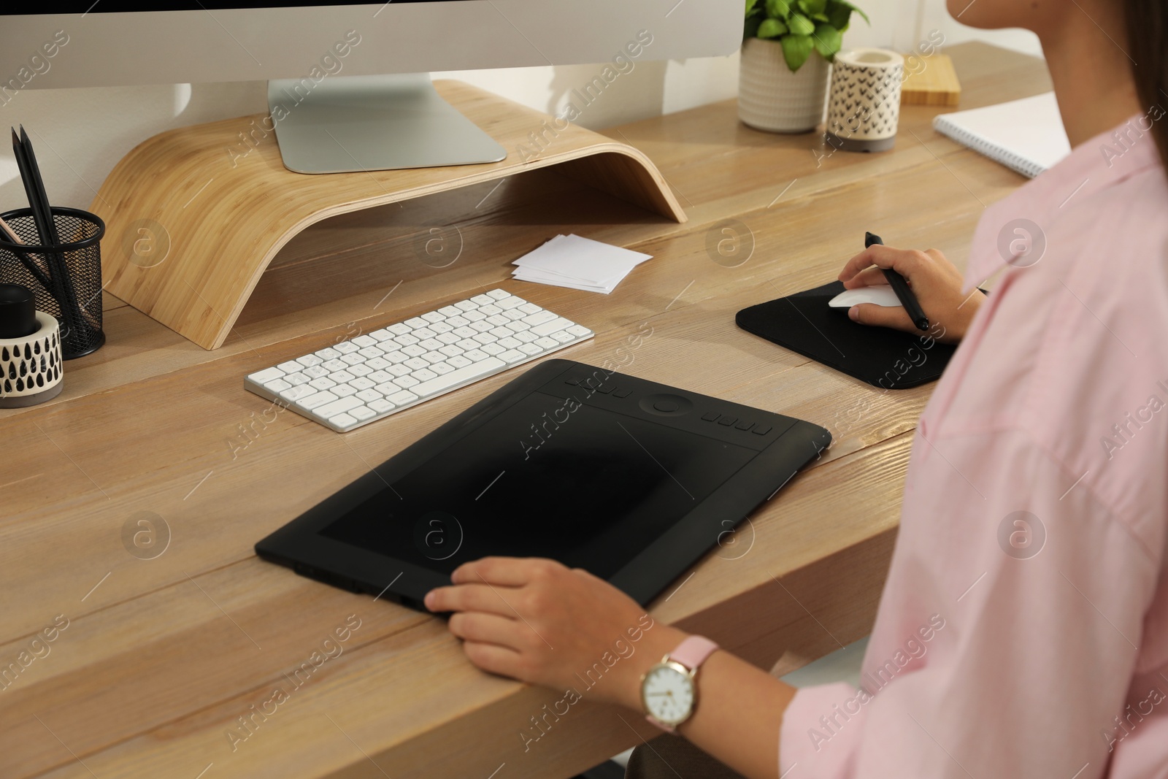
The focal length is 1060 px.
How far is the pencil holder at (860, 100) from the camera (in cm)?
146.0
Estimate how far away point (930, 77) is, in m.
1.65
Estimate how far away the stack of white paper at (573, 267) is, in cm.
114.2
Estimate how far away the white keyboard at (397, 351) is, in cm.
94.3
